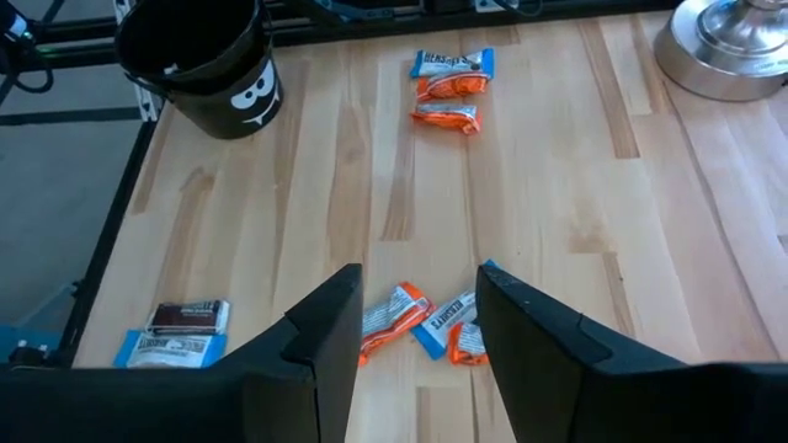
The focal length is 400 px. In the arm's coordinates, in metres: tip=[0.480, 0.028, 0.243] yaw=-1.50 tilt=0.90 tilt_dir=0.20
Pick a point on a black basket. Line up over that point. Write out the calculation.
Black basket: at (211, 68)
Spot straight below the gripper: (452, 394)
Error right in the image: about -0.197 m
Error up in the image: about 0.262 m
Image right, in the arm's axes = (cos(yaw), sin(yaw)) = (cos(-1.50), sin(-1.50)) = (0.071, -0.997)
Image up, in the arm's axes = (-sin(yaw), cos(yaw)) = (0.997, 0.071)
Move = error right * image right + error up * image up = -0.197 * (0.071, -0.997) + 0.262 * (0.997, 0.071) = (0.247, 0.215) m
New position = tip + move = (0.480, 0.028) + (0.247, 0.215) = (0.727, 0.243) m
Length of the move = sqrt(0.247^2 + 0.215^2) = 0.327 m
Lined up before moving (within 0.02 m)? 0.327 >= 0.02, so no
